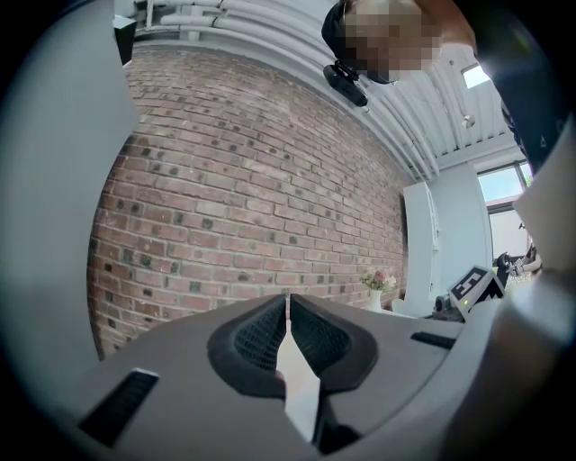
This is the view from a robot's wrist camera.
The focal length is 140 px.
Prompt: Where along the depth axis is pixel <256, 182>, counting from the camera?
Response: ~58.4 cm

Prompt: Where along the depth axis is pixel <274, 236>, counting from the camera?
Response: ~59.2 cm

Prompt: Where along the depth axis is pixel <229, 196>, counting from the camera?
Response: ~52.7 cm

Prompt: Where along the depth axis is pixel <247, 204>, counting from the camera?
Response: ~55.6 cm

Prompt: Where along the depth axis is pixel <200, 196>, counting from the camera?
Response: ~47.4 cm

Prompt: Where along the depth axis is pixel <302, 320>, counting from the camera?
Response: ~8.2 cm

